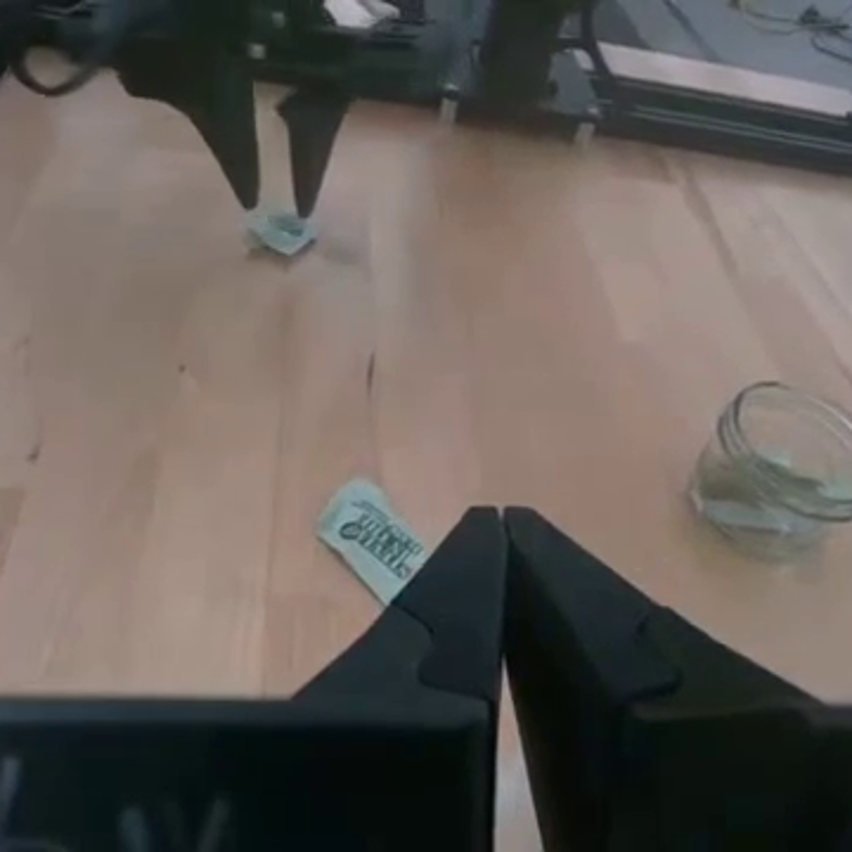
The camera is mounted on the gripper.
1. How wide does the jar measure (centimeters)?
6.6 cm
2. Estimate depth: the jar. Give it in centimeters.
32.4 cm
